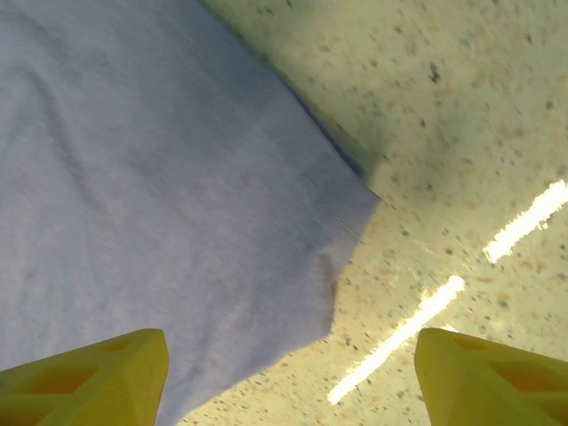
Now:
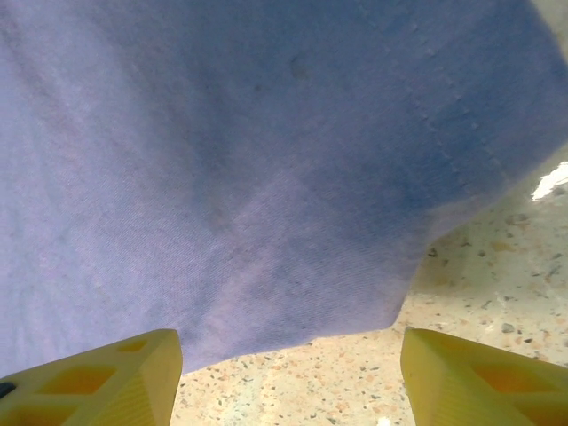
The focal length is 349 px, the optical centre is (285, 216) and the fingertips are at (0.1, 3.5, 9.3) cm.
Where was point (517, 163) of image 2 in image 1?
[353, 222]
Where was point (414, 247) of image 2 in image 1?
[318, 274]
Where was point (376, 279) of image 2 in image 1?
[307, 300]
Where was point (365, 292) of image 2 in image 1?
[306, 312]
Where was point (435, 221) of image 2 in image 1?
[327, 258]
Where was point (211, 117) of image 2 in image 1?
[201, 212]
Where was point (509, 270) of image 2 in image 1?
[395, 286]
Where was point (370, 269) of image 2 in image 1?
[302, 294]
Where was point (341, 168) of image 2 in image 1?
[275, 233]
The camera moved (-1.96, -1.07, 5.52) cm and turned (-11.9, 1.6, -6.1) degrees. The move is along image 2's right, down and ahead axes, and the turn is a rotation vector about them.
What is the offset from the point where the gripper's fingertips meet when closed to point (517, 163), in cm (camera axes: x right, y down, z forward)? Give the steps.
Match in image 1: (353, 222)
Lens distortion: small
Corrected for the turn = (353, 222) rotated by (11.9, -1.6, 6.1) degrees = (347, 156)
Parallax in x = 347 - 517 = -170 px
Pixels from centre = 347 - 285 = 62 px
Depth = (focal length * move right - pixels from centre * move ahead) / parallax = (349 * (-1.96) - 62 * 5.52) / (-170) = (-684.04 - 342.24) / (-170) = -1026.28 / (-170) = 6.0 cm
Right of the camera = (x - centre x) * depth / focal length = (517 - 285) * 6.0 / 349 = 4.0 cm
Down from the camera = (y - centre y) * depth / focal length = (163 - 216) * 6.0 / 349 = -0.9 cm
Offset = (right, down, depth) - fingertips = (4.0, -0.9, 6.0) - (0.1, 3.5, 9.3) = (3.9, -4.4, -3.3) cm
Between the fingers? no
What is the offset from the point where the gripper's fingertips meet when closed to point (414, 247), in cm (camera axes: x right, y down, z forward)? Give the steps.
Match in image 1: (318, 274)
Lens distortion: small
Corrected for the turn = (318, 274) rotated by (11.9, -1.6, 6.1) degrees = (305, 204)
Parallax in x = 305 - 414 = -109 px
Pixels from centre = 305 - 285 = 20 px
Depth = (focal length * move right - pixels from centre * move ahead) / parallax = (349 * (-1.96) - 20 * 5.52) / (-109) = (-684.04 - 110.4) / (-109) = -794.44 / (-109) = 7.3 cm
Right of the camera = (x - centre x) * depth / focal length = (414 - 285) * 7.3 / 349 = 2.7 cm
Down from the camera = (y - centre y) * depth / focal length = (247 - 216) * 7.3 / 349 = 0.6 cm
Offset = (right, down, depth) - fingertips = (2.7, 0.6, 7.3) - (0.1, 3.5, 9.3) = (2.6, -2.9, -2.0) cm
Between the fingers? no
